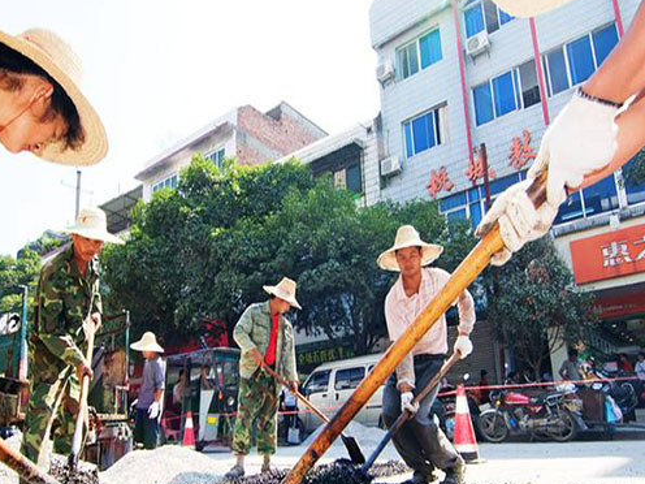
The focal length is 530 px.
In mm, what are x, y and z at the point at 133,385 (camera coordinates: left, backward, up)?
(4120, -11064, -3138)

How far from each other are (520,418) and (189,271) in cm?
964

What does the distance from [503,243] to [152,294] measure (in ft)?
49.4

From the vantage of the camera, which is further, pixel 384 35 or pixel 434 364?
pixel 384 35

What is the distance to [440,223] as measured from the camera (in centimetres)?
1275

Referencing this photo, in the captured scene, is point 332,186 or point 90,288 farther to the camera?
point 332,186

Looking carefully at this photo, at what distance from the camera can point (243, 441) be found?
470 centimetres

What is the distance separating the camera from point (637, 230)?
434 inches

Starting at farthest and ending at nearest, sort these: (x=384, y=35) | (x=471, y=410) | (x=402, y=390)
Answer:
(x=384, y=35) > (x=471, y=410) > (x=402, y=390)

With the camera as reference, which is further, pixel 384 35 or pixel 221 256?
pixel 384 35

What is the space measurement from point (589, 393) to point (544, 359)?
4041mm

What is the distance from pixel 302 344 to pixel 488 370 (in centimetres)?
617

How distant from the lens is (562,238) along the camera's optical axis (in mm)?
12174

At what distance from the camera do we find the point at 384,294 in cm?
1279

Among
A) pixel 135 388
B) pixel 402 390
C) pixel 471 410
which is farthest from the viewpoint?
pixel 135 388

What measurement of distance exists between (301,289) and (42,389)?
968 centimetres

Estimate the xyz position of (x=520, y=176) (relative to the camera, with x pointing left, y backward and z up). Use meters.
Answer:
(-4.94, -13.47, 1.58)

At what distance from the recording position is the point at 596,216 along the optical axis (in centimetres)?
1184

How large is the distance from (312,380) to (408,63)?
36.7 feet

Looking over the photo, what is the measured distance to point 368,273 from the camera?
1258cm

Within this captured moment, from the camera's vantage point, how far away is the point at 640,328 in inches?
468

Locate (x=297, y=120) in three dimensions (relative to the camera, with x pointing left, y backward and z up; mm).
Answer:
(1226, -25656, 5657)

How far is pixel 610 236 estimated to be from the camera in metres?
11.4
